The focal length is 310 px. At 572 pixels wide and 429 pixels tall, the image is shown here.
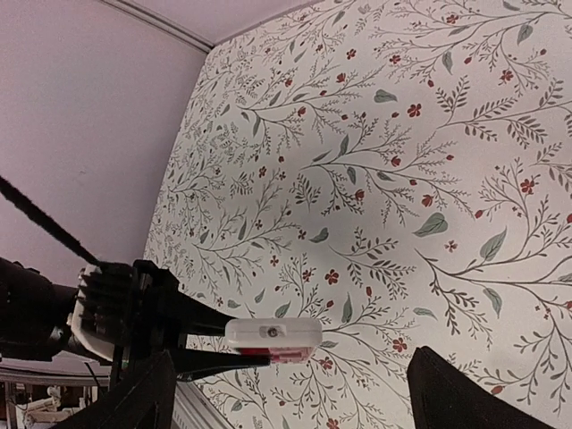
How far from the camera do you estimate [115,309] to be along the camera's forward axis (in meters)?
0.109

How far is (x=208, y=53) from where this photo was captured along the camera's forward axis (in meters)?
0.777

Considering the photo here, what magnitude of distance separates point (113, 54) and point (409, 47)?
69.5 centimetres

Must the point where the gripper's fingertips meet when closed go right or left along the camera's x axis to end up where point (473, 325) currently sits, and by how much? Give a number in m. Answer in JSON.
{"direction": "right", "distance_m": 0.154}

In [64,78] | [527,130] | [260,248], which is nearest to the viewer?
[527,130]

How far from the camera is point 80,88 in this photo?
58.1 centimetres

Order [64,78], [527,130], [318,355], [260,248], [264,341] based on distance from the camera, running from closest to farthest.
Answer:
1. [264,341]
2. [527,130]
3. [318,355]
4. [260,248]
5. [64,78]

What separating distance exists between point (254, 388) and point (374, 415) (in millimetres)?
179

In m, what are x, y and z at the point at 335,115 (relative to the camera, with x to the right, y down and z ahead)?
(0.061, -0.123, 0.370)

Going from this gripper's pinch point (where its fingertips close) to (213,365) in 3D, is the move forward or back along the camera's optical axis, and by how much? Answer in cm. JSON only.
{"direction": "forward", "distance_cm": 7.9}

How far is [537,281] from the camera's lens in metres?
0.181

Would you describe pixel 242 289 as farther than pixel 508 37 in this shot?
Yes

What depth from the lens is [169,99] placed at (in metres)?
0.740

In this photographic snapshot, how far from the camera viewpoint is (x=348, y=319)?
0.298m

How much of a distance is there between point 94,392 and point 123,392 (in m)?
1.180

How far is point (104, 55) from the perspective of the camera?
60.0cm

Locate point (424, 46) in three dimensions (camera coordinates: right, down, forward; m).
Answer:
(0.159, -0.193, 0.294)

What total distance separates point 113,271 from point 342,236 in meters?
0.249

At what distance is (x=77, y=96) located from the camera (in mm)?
579

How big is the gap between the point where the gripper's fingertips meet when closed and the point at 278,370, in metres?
0.290

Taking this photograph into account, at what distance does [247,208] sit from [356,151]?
193 mm

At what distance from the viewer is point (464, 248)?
0.233 m

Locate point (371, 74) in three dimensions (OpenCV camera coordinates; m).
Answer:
(0.103, -0.171, 0.341)

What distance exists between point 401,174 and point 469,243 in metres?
0.098

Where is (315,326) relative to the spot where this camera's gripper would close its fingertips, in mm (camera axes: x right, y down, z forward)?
(14, 8, 61)

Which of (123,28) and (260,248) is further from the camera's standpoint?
(123,28)

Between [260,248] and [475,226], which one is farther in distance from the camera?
[260,248]
